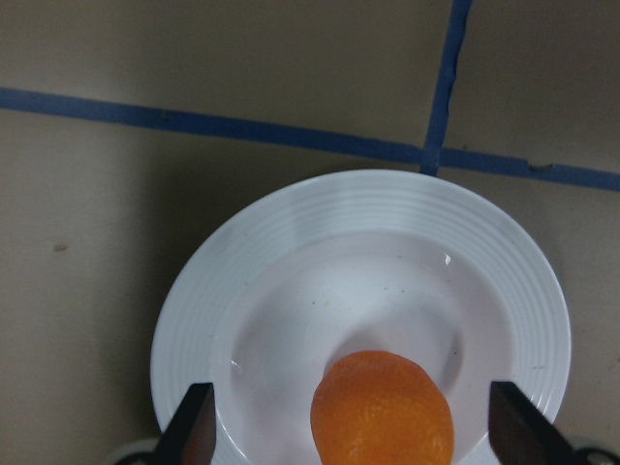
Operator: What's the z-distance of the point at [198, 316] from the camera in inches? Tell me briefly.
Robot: 8.7in, roughly.
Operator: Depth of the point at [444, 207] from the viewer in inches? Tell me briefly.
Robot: Roughly 8.5in from the viewpoint.
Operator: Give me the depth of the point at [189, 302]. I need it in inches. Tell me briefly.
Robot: 8.5in.
